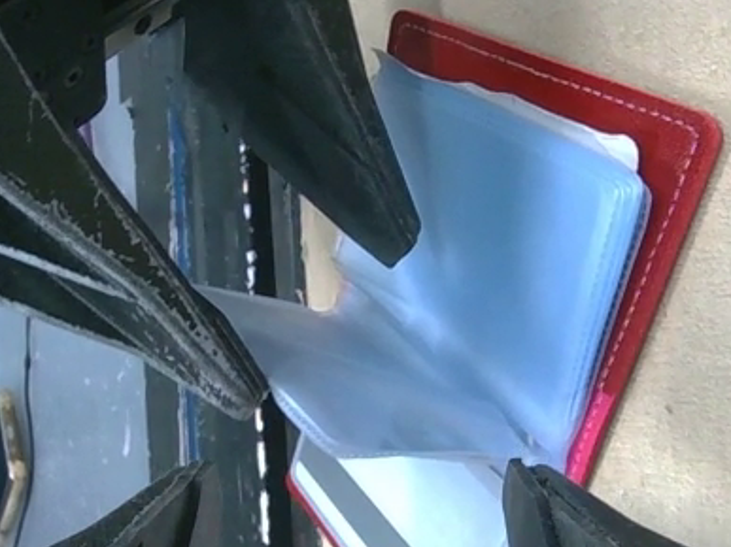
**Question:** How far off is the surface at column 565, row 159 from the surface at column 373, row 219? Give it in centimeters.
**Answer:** 5.0

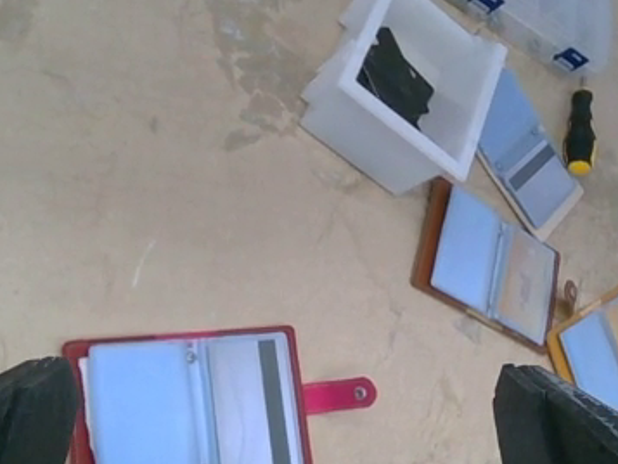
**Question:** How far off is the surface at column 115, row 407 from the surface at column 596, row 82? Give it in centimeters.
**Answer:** 63.3

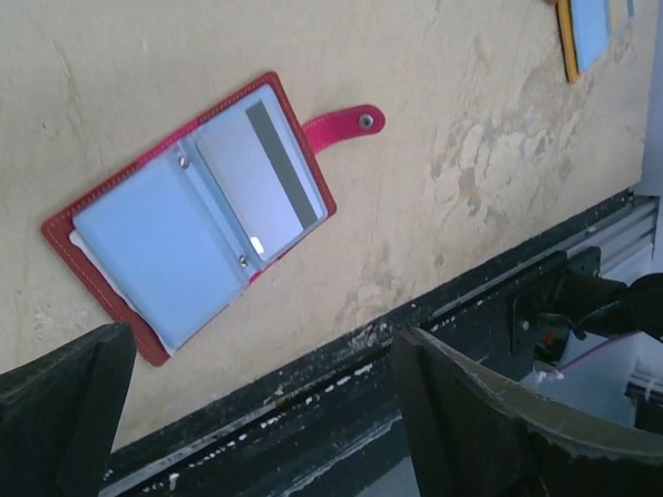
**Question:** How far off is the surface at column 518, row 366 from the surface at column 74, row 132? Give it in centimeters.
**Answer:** 50.5

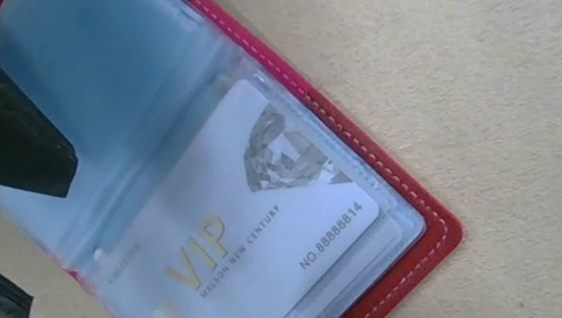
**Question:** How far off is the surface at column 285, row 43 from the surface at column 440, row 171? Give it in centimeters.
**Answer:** 5.6

